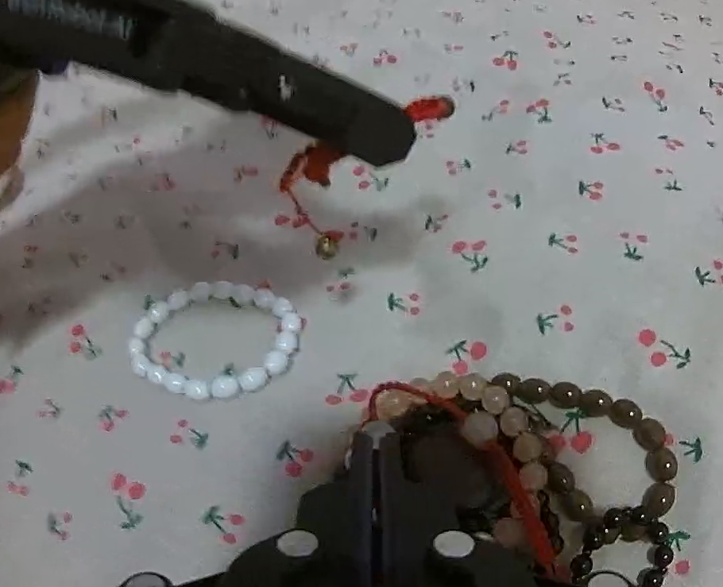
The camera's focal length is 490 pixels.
Measured from the camera, the point at (77, 81) is thirty-one centimetres away.
Relative to the camera, the point at (373, 192) sits at a depth of twenty-two centimetres.
The segment joining the point at (706, 191) and the point at (508, 325) has a length of eleven centimetres.
The point at (721, 553) sits nine centimetres from the camera.
The estimated depth of the point at (521, 578) from the camera is seven centimetres.
The camera is separated from the point at (121, 414) by sixteen centimetres.
The point at (508, 325) has a depth from the camera of sixteen centimetres.
